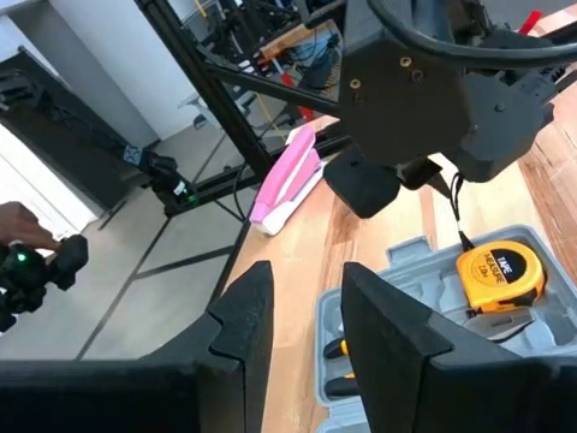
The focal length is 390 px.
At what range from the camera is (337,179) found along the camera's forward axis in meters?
0.30

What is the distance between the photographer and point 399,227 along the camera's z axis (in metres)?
0.45

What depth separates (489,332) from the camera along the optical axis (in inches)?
11.16

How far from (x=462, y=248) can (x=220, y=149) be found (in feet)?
11.13

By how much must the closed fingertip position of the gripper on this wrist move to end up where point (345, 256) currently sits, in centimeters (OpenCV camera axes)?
(5.9, 3.0, 35.9)

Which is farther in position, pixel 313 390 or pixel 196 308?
pixel 196 308

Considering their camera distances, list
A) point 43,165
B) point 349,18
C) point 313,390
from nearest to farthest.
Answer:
point 349,18 → point 313,390 → point 43,165

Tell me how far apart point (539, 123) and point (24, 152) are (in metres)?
4.69

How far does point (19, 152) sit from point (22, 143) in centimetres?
9.2

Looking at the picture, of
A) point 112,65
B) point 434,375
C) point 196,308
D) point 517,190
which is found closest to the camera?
point 434,375

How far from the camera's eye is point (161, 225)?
3470 mm

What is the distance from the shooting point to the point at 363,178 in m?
0.29

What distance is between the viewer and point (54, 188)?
13.432 ft

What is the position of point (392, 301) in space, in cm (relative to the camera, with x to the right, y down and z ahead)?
(2.1, 1.7, 8.1)

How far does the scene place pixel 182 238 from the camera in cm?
300.5

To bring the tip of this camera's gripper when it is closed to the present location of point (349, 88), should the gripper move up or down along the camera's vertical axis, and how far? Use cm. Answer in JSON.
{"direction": "up", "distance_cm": 7.8}

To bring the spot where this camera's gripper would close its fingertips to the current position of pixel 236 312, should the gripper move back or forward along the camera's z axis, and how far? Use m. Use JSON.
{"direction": "back", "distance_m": 0.036}

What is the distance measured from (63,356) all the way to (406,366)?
306.6 centimetres

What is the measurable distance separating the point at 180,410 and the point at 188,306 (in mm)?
2306

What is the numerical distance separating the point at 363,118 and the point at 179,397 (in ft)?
0.57

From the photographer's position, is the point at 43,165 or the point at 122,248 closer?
the point at 122,248

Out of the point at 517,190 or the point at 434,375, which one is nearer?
the point at 434,375

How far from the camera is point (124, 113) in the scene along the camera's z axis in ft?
16.13

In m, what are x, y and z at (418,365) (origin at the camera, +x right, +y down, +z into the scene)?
(0.021, 0.023, 0.062)

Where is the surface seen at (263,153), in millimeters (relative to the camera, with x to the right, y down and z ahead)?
(-47, -118, 732)

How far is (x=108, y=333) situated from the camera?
8.118 ft

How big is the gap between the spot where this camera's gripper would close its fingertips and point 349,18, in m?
0.13
